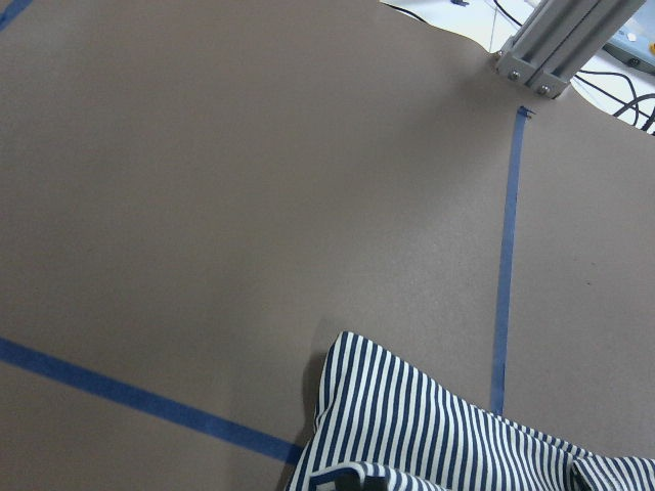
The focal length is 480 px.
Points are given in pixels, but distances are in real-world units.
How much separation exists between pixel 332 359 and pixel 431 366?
0.225ft

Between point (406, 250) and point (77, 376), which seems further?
point (406, 250)

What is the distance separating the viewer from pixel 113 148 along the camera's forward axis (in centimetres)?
30.7

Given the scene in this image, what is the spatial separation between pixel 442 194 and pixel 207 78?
19.9 cm

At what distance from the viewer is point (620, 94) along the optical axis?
2.286ft

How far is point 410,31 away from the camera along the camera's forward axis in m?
0.452

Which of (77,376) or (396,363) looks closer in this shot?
(77,376)

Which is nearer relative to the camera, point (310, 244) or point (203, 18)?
point (310, 244)

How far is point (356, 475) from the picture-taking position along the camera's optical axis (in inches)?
8.34

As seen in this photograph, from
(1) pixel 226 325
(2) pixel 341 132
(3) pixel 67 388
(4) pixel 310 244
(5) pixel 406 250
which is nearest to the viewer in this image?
(3) pixel 67 388

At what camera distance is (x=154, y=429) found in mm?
242

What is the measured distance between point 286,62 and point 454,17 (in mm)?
402

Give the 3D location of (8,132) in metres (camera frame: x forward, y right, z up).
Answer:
(0.292, -0.197, 0.072)

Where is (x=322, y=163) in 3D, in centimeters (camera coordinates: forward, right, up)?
(35.0, -0.4, 6.3)

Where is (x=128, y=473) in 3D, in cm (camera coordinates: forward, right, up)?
(23.0, -9.7, -10.9)

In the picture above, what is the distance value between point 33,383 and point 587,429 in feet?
1.088

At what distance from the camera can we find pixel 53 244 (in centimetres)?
26.9

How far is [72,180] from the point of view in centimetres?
29.0

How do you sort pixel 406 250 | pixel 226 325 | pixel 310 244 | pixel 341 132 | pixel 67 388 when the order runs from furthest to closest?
pixel 341 132
pixel 406 250
pixel 310 244
pixel 226 325
pixel 67 388

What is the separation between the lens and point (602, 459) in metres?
0.301

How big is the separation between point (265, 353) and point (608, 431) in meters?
0.236

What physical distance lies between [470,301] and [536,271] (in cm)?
7.0

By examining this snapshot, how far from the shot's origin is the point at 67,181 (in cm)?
28.9
